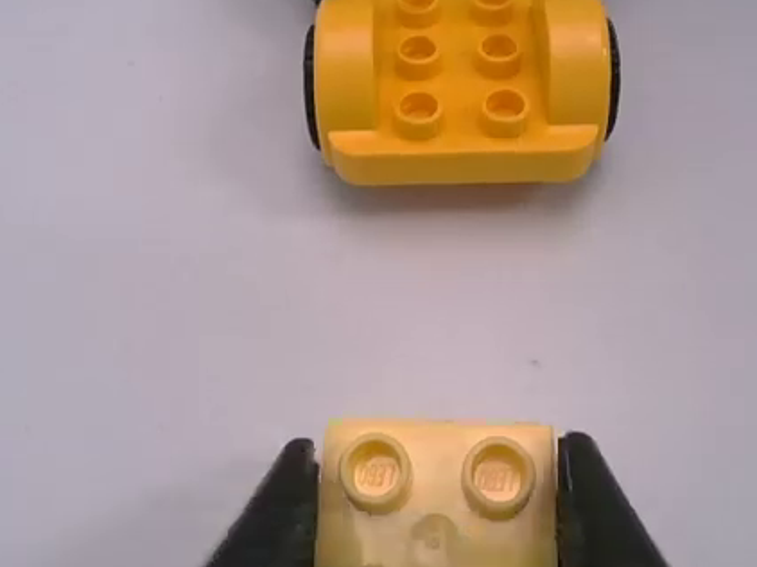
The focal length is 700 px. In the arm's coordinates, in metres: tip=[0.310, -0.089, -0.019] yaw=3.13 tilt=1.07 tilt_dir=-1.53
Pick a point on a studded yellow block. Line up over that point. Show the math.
Studded yellow block: at (438, 560)
Spot straight below the gripper: (418, 485)
Error right in the image ≈ 0.003 m
Error up in the image ≈ -0.011 m
Image right, in the arm's axes = (cos(yaw), sin(yaw)) = (cos(3.13), sin(3.13)) = (-1.000, 0.012)
Image up, in the arm's axes = (-sin(yaw), cos(yaw)) = (-0.012, -1.000)
Move = error right * image right + error up * image up = 0.003 * (-1.000, 0.012) + (-0.011) * (-0.012, -1.000) = (-0.003, 0.011) m
Goal = tip + move = (0.310, -0.089) + (-0.003, 0.011) = (0.307, -0.078) m
Length of the move = sqrt((-0.003)^2 + 0.011^2) = 0.011 m
Already lined up (within 0.02 m)? 0.011 < 0.02, so yes
